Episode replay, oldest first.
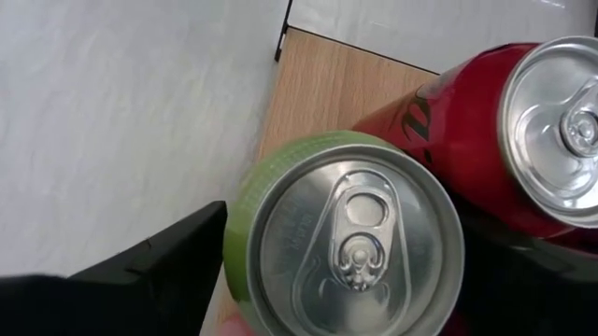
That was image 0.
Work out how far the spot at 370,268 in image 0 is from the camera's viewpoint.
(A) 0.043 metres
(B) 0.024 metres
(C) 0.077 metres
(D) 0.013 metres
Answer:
C
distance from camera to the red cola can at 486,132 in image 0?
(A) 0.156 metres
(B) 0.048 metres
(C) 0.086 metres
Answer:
C
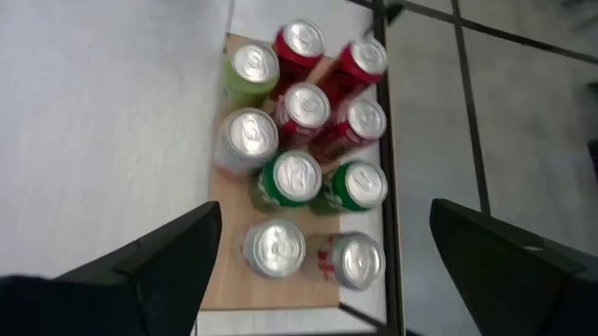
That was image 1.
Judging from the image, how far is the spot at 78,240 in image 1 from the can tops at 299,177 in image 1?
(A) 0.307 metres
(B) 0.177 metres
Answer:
A
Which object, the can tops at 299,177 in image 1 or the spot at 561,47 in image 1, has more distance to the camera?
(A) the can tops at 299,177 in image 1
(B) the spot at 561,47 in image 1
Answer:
B
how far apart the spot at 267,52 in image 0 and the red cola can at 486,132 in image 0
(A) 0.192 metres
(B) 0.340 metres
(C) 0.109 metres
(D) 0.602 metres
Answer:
A
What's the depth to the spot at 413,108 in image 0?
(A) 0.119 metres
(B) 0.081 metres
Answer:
A
